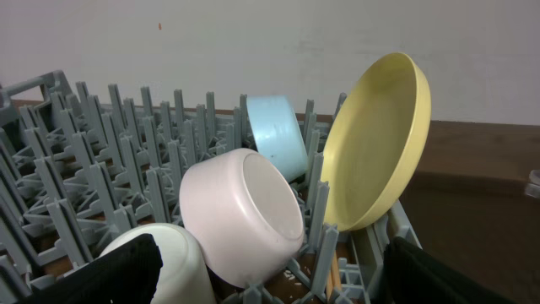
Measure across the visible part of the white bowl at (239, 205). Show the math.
True size ≈ 10.1 cm
Edge pixels: (210, 160), (275, 272)
Size in pixels = √((275 − 210)² + (272 − 160)²) = 129 px
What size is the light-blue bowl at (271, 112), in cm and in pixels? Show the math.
True size ≈ 10.2 cm
Edge pixels: (266, 96), (290, 181)
Size in pixels = √((290 − 266)² + (181 − 96)²) = 88 px
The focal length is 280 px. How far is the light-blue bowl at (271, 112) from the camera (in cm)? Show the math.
Distance = focal length × true size ÷ size in pixels = 280 × 10.2 ÷ 88 = 32.5 cm
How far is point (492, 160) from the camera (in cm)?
49.9
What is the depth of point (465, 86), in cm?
60.2
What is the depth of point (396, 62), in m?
0.261
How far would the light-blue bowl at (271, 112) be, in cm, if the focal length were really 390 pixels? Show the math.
Distance = focal length × true size ÷ size in pixels = 390 × 10.2 ÷ 88 = 45.2 cm
